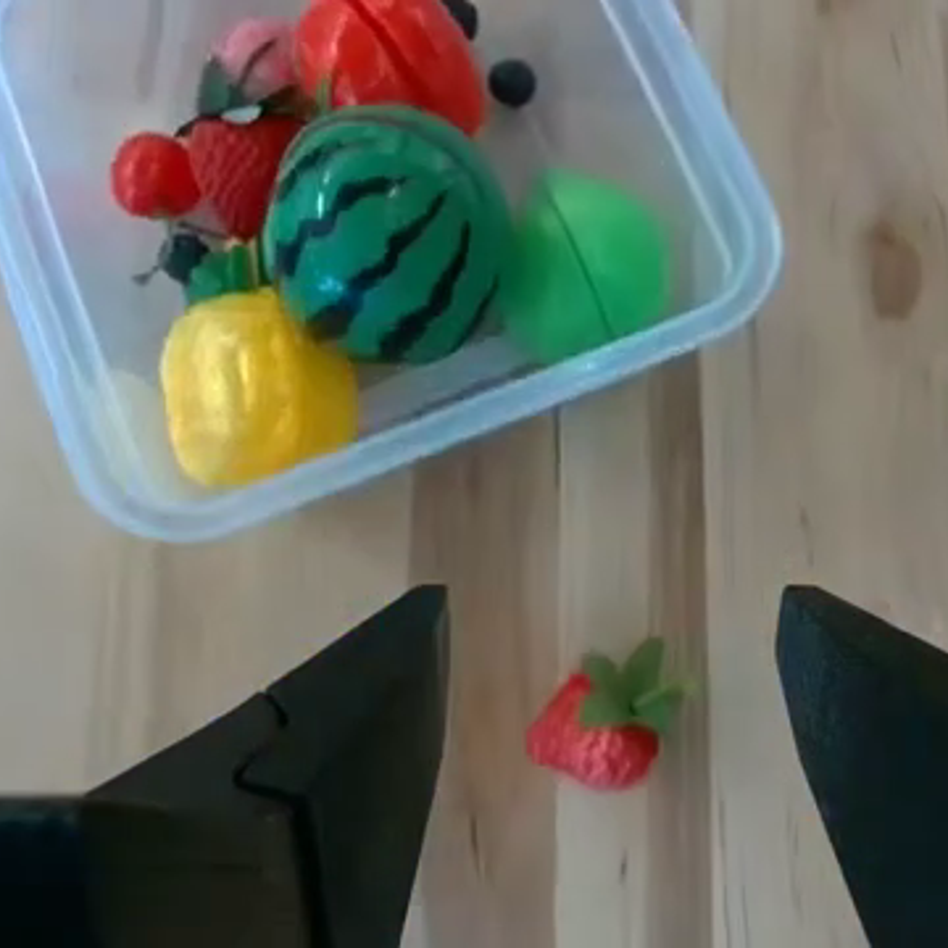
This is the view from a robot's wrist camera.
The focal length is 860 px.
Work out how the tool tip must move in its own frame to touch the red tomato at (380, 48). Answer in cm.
5.7 cm to the left; 8.7 cm up; 15.6 cm forward
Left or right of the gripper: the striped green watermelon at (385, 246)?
left
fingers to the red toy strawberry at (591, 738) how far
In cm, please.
~12.8 cm
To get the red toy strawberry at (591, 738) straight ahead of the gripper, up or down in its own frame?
down
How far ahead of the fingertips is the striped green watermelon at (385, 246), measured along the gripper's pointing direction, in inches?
~4.5 in
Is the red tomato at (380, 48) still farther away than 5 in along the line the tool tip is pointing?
yes
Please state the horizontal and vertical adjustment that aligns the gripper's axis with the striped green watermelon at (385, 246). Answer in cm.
5.1 cm to the left; 3.9 cm up
